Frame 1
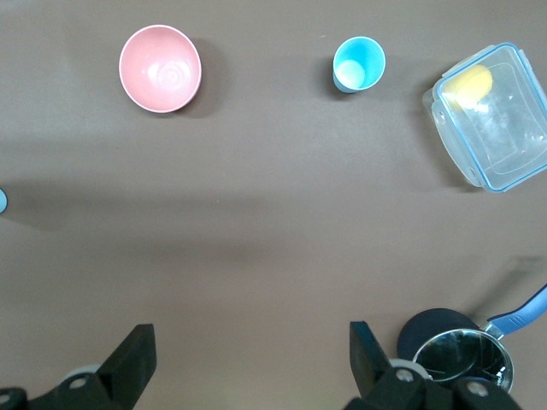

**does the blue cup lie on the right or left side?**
right

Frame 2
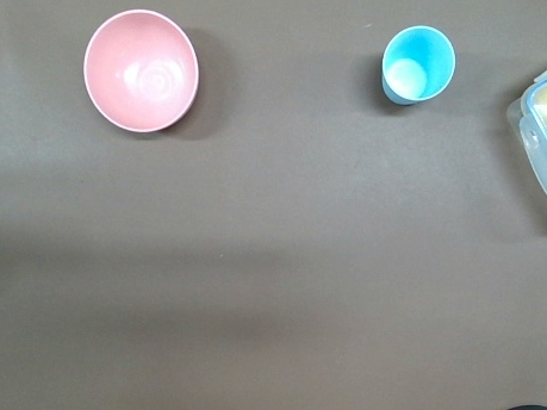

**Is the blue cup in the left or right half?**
right

